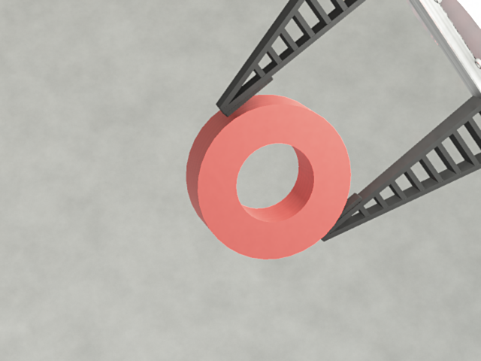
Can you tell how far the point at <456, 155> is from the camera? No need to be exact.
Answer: 1.9 m
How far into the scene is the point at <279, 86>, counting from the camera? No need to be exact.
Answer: 1.9 m
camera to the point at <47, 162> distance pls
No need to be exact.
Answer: 1.8 m
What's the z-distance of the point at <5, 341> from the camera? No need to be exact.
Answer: 1.7 m
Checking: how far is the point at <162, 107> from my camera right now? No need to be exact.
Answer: 1.9 m
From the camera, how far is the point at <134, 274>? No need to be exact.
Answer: 1.7 m
